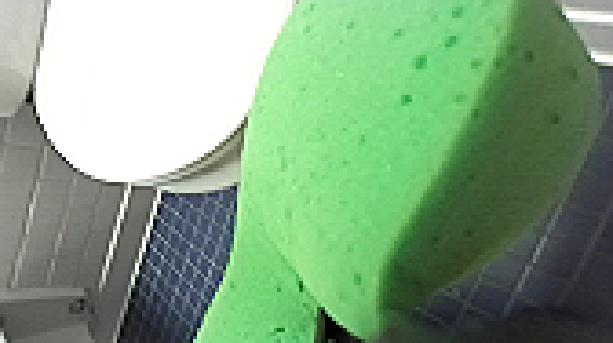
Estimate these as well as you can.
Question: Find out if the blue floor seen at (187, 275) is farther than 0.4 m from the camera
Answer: Yes.

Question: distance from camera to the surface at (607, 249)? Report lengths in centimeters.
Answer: 45.1 cm, roughly.

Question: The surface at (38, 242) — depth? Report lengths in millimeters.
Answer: Estimated at 838 mm.

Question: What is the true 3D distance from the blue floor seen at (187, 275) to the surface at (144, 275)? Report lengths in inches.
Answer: About 9.2 in.

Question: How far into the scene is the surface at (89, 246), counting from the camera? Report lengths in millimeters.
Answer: Somewhere near 952 mm.

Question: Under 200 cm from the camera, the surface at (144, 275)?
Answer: Yes.

